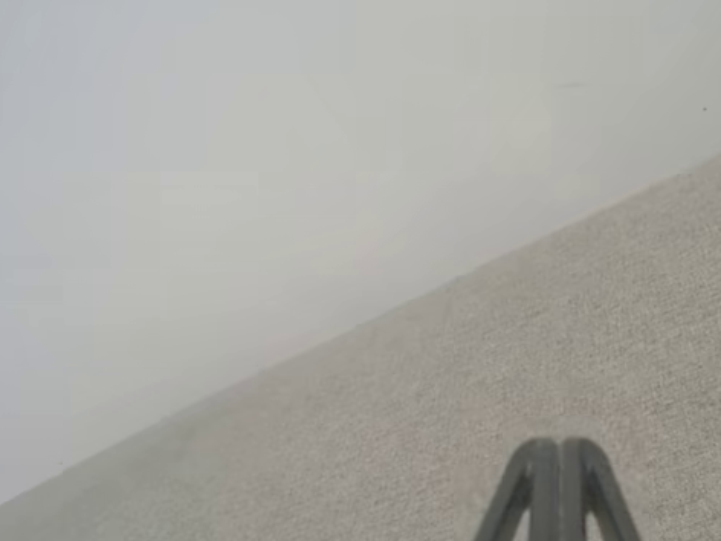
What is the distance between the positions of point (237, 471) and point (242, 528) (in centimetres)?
6.0

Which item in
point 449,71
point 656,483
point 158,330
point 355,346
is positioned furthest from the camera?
point 158,330

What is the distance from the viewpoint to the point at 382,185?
2.237 ft

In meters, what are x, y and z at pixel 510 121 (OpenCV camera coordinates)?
(0.124, -0.124, 0.625)

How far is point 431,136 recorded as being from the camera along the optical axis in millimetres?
649

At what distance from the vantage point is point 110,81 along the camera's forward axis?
27.35 inches

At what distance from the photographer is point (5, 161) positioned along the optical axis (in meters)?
0.757

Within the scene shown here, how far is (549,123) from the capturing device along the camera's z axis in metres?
0.616

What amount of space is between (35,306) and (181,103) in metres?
0.287

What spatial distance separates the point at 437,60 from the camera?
616mm

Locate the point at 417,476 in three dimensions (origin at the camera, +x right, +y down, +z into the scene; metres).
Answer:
(0.024, 0.088, 0.321)

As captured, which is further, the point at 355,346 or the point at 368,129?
the point at 368,129

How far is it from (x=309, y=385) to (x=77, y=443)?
0.544 metres

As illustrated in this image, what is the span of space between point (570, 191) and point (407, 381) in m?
0.319

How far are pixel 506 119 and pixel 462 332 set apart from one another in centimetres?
28.2

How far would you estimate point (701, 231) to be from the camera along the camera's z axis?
0.336m

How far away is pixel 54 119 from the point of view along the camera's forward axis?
724 mm

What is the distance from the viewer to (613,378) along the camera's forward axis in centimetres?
28.8

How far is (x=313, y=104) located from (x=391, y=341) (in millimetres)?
280

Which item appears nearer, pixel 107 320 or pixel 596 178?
pixel 596 178

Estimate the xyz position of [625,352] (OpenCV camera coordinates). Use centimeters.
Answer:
(10.8, 3.3, 29.6)

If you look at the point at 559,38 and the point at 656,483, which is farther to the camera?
the point at 559,38

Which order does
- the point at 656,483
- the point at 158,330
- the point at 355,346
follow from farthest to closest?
the point at 158,330 → the point at 355,346 → the point at 656,483
